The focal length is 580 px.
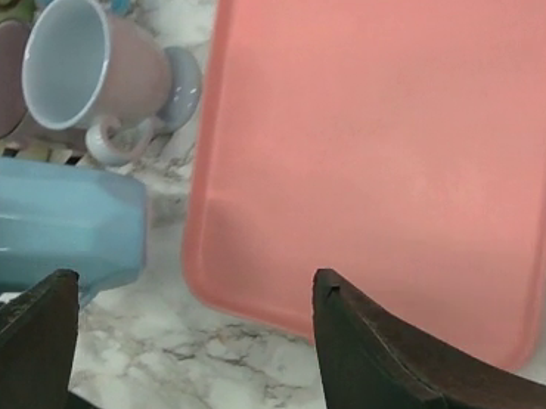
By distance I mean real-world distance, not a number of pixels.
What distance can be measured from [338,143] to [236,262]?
10.2 centimetres

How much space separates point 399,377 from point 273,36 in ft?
1.064

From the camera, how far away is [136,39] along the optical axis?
34.9 centimetres

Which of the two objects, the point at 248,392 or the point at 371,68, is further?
the point at 248,392

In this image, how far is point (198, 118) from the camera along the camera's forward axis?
1.349 ft

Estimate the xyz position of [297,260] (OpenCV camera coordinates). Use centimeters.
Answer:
(1.4, 3.4, 35.6)

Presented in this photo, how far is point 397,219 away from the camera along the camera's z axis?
324 mm

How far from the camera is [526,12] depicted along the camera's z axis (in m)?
0.295

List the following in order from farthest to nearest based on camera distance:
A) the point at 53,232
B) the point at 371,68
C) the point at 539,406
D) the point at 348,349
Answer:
1. the point at 371,68
2. the point at 53,232
3. the point at 348,349
4. the point at 539,406

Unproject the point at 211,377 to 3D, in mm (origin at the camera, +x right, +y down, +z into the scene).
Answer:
(-42, 117, 389)

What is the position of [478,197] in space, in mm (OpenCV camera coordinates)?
(103, -4, 301)

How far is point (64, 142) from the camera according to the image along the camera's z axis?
0.432 metres

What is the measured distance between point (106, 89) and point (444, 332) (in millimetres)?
230

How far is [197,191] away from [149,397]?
0.158m

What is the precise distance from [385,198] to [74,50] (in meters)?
0.228

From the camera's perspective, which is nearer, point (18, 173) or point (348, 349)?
point (348, 349)

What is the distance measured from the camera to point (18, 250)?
0.303 meters

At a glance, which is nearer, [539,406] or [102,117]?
[539,406]

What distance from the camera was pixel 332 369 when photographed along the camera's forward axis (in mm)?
125

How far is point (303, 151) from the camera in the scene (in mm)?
359

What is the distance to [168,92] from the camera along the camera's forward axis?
0.395m

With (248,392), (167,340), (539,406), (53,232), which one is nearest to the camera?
(539,406)

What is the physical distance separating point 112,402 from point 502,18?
0.371 m
